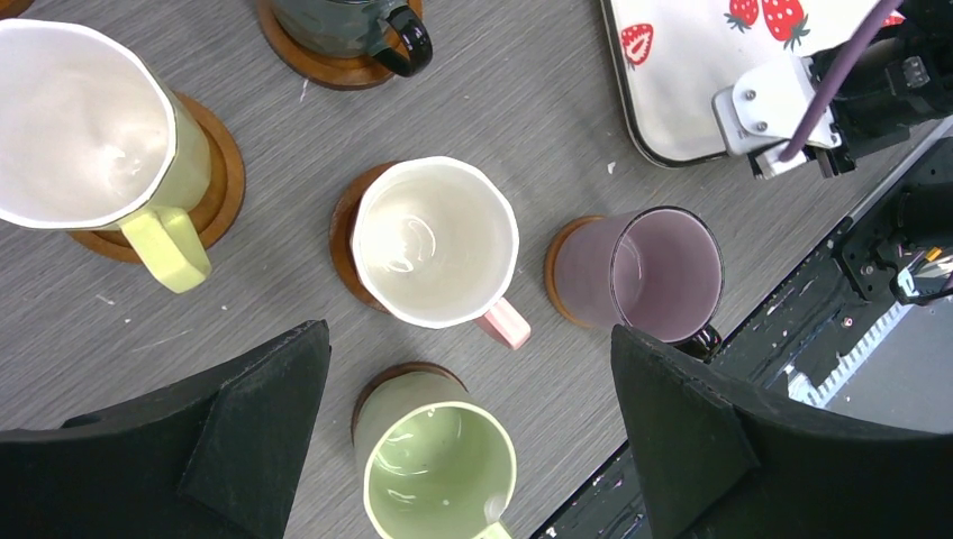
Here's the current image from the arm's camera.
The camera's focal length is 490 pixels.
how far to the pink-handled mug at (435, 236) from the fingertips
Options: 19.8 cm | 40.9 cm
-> 19.8 cm
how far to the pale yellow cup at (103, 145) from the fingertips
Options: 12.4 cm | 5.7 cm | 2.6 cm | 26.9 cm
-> 26.9 cm
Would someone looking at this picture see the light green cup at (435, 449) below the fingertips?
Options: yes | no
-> yes
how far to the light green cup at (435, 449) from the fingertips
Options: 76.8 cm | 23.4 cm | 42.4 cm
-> 23.4 cm
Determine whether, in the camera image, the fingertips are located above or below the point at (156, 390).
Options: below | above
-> above
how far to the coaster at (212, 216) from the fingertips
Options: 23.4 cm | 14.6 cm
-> 23.4 cm
